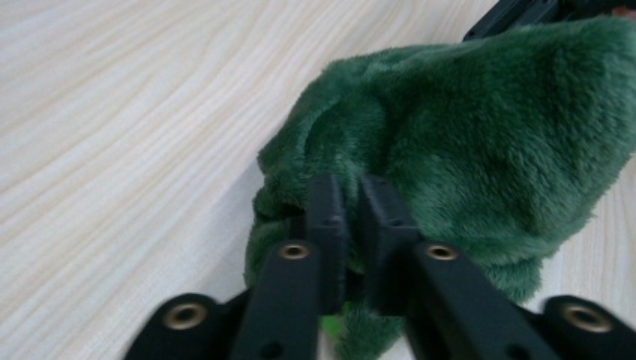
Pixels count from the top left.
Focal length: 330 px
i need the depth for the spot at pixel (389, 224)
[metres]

The z-distance from the camera to the spot at pixel (389, 224) is 0.075 m.

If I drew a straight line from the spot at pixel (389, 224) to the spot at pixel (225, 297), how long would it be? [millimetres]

Measured point to point, the spot at pixel (389, 224) and the spot at pixel (225, 297) are 98 mm apart.

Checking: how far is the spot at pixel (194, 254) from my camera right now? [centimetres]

Looking through the camera, the spot at pixel (194, 254) is about 15.3 cm away.

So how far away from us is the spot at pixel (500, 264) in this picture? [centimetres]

From the lens, the spot at pixel (500, 264) is about 9.4 cm away.

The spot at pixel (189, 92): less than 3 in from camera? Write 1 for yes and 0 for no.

0

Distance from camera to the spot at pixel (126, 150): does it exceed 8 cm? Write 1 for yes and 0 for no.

1

